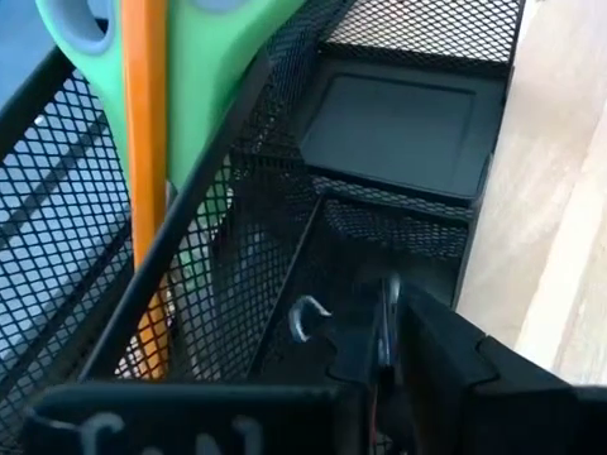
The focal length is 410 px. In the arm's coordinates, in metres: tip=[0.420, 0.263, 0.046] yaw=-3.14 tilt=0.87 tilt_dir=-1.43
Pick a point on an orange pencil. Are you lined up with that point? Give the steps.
Orange pencil: pixel (146, 19)
Where the gripper would land if lowered straight down: (399, 349)
Error right in the image ≈ -0.044 m
Error up in the image ≈ 0.044 m
Image right, in the arm's axes = (cos(yaw), sin(yaw)) = (cos(-3.14), sin(-3.14)) = (-1.000, -0.002)
Image up, in the arm's axes = (-sin(yaw), cos(yaw)) = (0.002, -1.000)
Move = error right × image right + error up × image up = -0.044 × (-1.000, -0.002) + 0.044 × (0.002, -1.000) = (0.044, -0.044) m
Goal = tip + move = (0.420, 0.263) + (0.044, -0.044) = (0.464, 0.219) m
Distance to move = √(0.044² + (-0.044)²) = 0.062 m
Lined up (within 0.02 m)? 0.062 ≥ 0.02, so no
